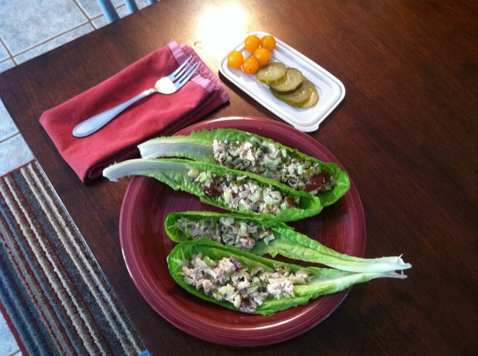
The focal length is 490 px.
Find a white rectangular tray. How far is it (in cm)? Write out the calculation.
Location: (278, 106)
Edge pixels: (221, 58), (336, 105)
Apparent size = √((336 − 221)² + (105 − 58)²) = 124 px
Actual size ≈ 16.5 cm
Distance = focal length × actual size / apparent size = 490 × 16.5 / 124 = 65.2 cm
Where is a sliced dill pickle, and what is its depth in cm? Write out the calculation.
Location: (298, 95)
Edge pixels: (279, 99), (314, 88)
Apparent size = √((314 − 279)² + (99 − 88)²) = 37 px
Actual size ≈ 4.7 cm
Distance = focal length × actual size / apparent size = 490 × 4.7 / 37 = 62.2 cm
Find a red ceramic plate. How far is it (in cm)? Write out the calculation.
Location: (198, 310)
Edge pixels: (127, 264), (364, 230)
Apparent size = √((364 − 127)² + (264 − 230)²) = 239 px
Actual size ≈ 26.1 cm
Distance = focal length × actual size / apparent size = 490 × 26.1 / 239 = 53.5 cm
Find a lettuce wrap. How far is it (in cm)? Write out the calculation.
Location: (270, 240)
Edge pixels: (166, 217), (409, 266)
Apparent size = √((409 − 166)² + (266 − 217)²) = 248 px
Actual size ≈ 27.5 cm
Distance = focal length × actual size / apparent size = 490 × 27.5 / 248 = 54.3 cm
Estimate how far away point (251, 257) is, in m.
0.534
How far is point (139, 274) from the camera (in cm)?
50.9
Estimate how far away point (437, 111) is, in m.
0.650
